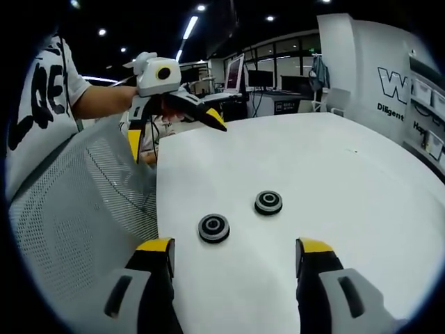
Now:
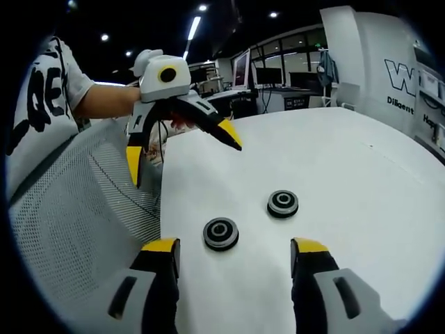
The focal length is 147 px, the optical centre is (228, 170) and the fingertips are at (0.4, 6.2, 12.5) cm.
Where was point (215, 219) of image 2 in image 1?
[209, 215]
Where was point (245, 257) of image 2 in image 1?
[236, 249]
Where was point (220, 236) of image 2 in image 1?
[214, 230]
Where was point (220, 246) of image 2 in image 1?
[213, 239]
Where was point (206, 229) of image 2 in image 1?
[201, 224]
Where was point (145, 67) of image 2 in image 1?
[144, 67]
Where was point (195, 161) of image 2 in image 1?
[187, 161]
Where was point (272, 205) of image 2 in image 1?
[259, 204]
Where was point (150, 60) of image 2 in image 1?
[148, 61]
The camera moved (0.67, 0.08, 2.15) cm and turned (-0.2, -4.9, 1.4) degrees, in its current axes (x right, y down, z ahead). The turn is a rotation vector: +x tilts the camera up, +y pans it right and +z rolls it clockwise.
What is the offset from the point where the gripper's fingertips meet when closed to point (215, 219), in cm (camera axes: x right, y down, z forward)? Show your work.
In image 1: (209, 215)
Lens distortion: small
Without the rotation = (209, 215) rotated by (0.2, 4.9, -1.4) degrees = (223, 214)
Disparity in x = 223 - 215 = 8 px, too small to triangulate
Depth by eye ≈ 18.1 cm
Right of the camera ≈ -1.7 cm
Down from the camera ≈ 6.2 cm
From the fingertips = (right, down, depth) - fingertips = (-1.7, 6.2, 18.1) - (0.4, 6.2, 12.5) = (-2.1, 0.0, 5.6) cm
Would closing now pinch that exact spot? no
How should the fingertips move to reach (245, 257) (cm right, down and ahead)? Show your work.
In image 1: (236, 249)
Lens distortion: too large to triangulate
Depth by eye ≈ 14.6 cm
Right of the camera ≈ 1.9 cm
Down from the camera ≈ 9.8 cm
From the fingertips = (right, down, depth) - fingertips = (1.9, 9.8, 14.6) - (0.4, 6.2, 12.5) = (1.5, 3.6, 2.1) cm
Would closing now pinch that exact spot? no
